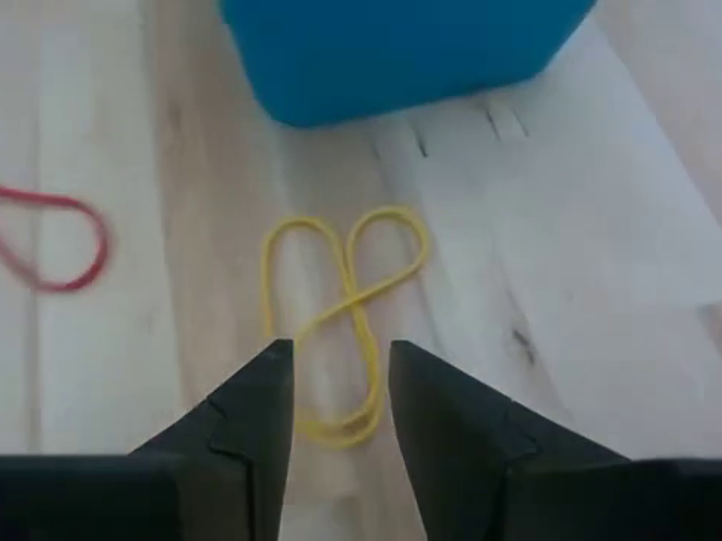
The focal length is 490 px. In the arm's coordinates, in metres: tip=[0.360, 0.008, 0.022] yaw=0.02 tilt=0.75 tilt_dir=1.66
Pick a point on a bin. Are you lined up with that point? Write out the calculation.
Bin: pixel (399, 54)
Spot straight below the gripper: (342, 386)
Gap right in the image: about 0.020 m
Gap up in the image: about 0.096 m
Image right, in the arm's axes = (cos(yaw), sin(yaw)) = (cos(0.02), sin(0.02)) = (1.000, 0.020)
Image up, in the arm's axes = (-sin(yaw), cos(yaw)) = (-0.020, 1.000)
Move = gap right * image right + gap up * image up = 0.020 * (1.000, 0.020) + 0.096 * (-0.020, 1.000) = (0.018, 0.096) m
Goal = tip + move = (0.360, 0.008) + (0.018, 0.096) = (0.378, 0.104) m
Length of the move = sqrt(0.018^2 + 0.096^2) = 0.098 m
Lined up (within 0.02 m)? 0.098 >= 0.02, so no
